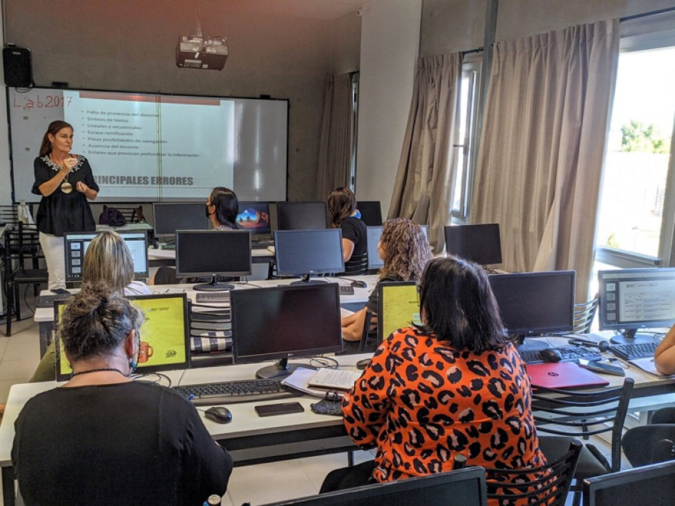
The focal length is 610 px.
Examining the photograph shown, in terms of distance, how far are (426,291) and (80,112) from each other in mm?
6543

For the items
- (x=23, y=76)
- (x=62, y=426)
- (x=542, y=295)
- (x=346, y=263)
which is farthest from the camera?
(x=23, y=76)

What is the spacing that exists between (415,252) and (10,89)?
5856 mm

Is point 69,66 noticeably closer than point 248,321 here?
No

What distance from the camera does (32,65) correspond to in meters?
7.00

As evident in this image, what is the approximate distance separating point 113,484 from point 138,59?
6951mm

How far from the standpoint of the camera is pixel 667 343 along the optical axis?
2650mm

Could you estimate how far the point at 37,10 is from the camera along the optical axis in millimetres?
6938

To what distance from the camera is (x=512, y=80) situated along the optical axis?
4.70 m

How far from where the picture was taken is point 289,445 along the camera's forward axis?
2.71 m

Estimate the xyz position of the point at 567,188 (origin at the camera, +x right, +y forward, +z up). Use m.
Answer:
(1.55, 4.15, 0.44)

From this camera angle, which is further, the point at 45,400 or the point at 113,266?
the point at 113,266

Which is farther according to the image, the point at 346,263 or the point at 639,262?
the point at 346,263

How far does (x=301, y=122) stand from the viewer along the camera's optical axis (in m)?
8.42

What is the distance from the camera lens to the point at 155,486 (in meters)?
1.45

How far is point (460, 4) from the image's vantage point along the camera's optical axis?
5.42m

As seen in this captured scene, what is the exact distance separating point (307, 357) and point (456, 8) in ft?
12.8

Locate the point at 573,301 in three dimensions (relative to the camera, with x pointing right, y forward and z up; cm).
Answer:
(116, 303, -24)

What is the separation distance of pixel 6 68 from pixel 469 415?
22.7ft

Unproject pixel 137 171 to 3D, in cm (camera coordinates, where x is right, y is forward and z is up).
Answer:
(-249, 761, 101)

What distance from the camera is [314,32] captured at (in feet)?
27.0

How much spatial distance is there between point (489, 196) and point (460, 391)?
353 centimetres

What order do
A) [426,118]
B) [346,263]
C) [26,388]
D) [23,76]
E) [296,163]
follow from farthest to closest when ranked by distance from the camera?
1. [296,163]
2. [23,76]
3. [426,118]
4. [346,263]
5. [26,388]
